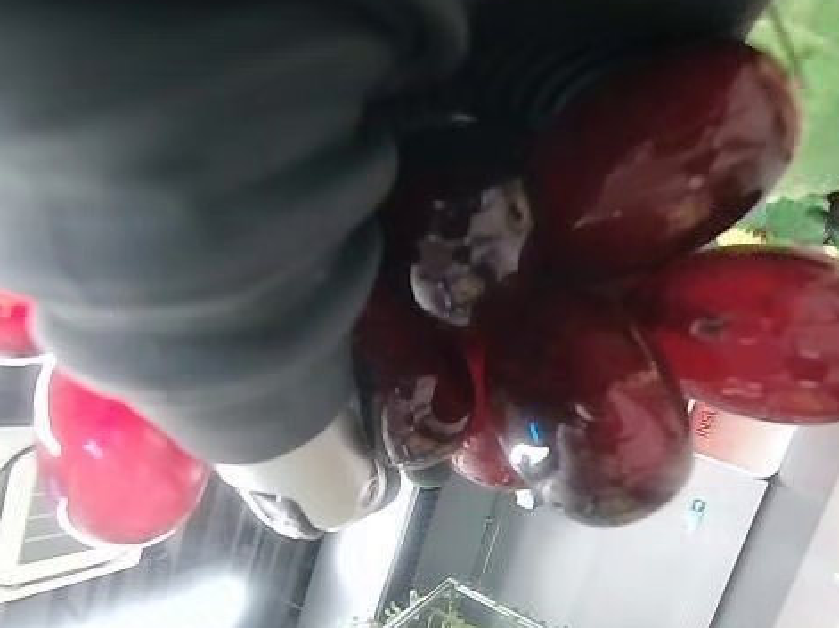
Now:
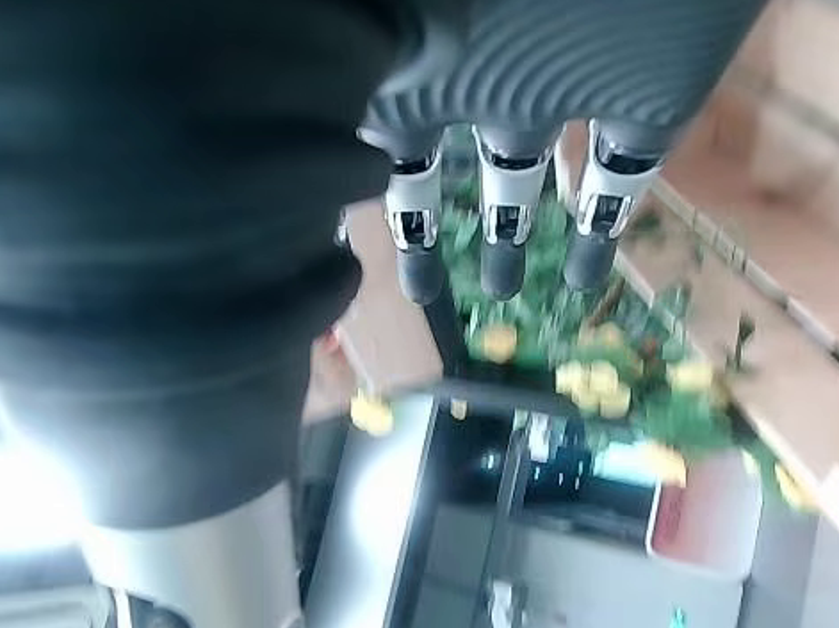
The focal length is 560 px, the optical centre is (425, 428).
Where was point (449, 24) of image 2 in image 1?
moved
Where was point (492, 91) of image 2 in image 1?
moved
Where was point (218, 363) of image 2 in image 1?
on the gripper
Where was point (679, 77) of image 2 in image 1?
moved
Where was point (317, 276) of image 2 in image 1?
on the gripper
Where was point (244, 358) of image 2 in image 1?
on the gripper
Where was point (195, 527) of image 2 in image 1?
on the gripper
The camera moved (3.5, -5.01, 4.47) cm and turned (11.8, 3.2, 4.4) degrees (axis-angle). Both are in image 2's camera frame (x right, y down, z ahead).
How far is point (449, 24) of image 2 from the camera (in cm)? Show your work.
Match in image 1: it moved, so can't triangulate
Depth by eye ≈ 8.1 cm
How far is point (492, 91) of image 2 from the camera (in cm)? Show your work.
Match in image 1: it moved, so can't triangulate
Depth by eye ≈ 9.6 cm
